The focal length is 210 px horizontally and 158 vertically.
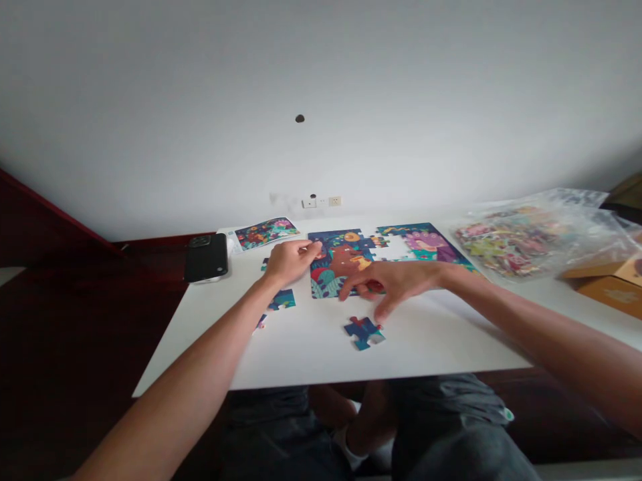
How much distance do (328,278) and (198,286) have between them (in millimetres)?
267

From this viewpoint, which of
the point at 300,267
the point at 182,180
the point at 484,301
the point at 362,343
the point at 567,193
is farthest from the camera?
the point at 182,180

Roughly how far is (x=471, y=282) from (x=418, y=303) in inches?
4.27

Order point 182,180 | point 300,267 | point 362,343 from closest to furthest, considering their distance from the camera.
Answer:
point 362,343
point 300,267
point 182,180

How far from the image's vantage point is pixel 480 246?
42.5 centimetres

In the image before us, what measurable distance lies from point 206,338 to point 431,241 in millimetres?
478

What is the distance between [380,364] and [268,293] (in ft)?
0.661

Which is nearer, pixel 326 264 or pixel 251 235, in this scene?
pixel 326 264

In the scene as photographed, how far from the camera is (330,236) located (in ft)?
1.678

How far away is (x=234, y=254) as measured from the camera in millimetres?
485

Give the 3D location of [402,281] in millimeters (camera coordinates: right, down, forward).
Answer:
(114, 76, 299)

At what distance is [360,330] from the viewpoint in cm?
31.9

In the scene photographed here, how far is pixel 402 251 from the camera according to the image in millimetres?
455

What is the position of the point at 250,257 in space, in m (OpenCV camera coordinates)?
(-0.164, 0.051, 0.471)

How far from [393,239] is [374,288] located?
0.185m

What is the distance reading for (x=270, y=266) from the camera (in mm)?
374

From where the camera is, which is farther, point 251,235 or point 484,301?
point 251,235

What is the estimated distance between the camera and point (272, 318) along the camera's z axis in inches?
13.49

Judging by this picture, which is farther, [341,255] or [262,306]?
[341,255]

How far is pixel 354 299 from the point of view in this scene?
14.28 inches

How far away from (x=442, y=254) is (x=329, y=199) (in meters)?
1.037

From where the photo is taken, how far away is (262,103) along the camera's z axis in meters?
1.160

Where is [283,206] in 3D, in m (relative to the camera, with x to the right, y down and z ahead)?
(-0.260, -0.306, 1.413)
